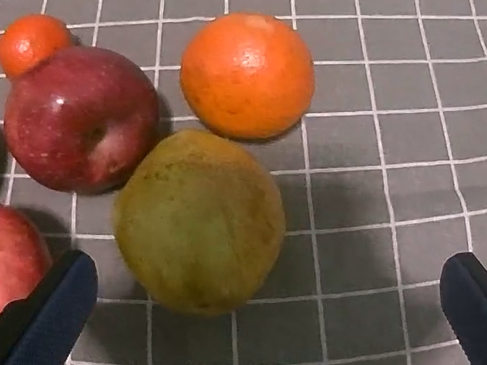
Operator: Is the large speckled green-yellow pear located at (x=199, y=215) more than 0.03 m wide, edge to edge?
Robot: yes
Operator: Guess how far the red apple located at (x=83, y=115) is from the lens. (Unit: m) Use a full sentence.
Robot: The depth of the red apple located at (x=83, y=115) is 0.169 m.
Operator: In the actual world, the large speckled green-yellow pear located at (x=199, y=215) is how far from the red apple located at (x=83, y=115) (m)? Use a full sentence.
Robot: The distance from the large speckled green-yellow pear located at (x=199, y=215) to the red apple located at (x=83, y=115) is 0.065 m.
